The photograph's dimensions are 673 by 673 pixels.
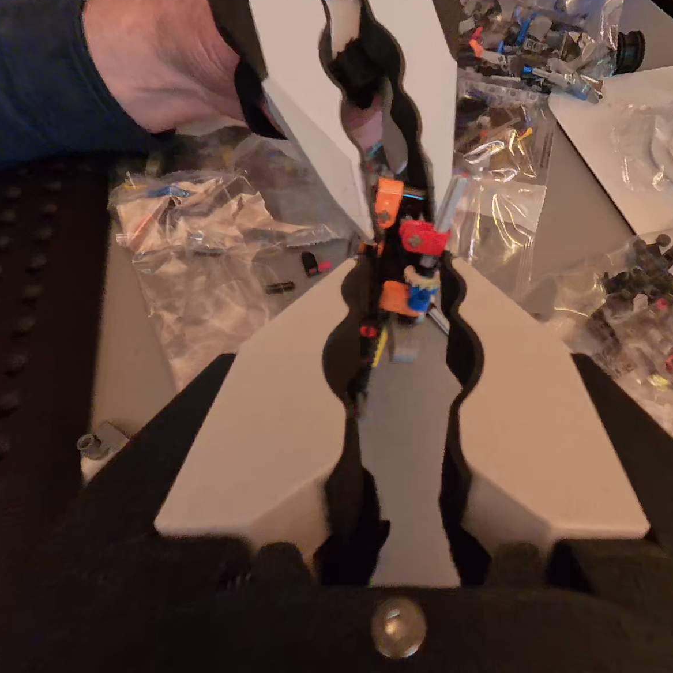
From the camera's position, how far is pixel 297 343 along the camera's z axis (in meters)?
0.099

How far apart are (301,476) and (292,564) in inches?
0.52

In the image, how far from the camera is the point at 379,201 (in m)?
0.150

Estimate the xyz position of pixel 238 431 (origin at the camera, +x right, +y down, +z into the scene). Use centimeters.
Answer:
(-1.5, 1.5, 8.1)

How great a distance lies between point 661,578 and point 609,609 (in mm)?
11

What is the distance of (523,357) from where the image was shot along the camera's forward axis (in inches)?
3.50

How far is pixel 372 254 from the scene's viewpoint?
16.0cm

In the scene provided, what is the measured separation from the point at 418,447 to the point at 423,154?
0.451 feet

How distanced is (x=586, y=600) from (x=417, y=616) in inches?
0.75

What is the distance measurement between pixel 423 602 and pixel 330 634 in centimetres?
1.0

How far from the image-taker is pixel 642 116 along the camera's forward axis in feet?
0.995

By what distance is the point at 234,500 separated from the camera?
70 mm

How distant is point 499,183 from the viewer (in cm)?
28.3

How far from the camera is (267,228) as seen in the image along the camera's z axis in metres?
0.274

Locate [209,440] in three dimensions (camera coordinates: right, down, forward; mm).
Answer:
(-20, 16, 80)

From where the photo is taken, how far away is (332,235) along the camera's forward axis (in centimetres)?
28.9

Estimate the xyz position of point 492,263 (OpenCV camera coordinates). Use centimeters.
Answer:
(9.4, -4.4, 26.5)
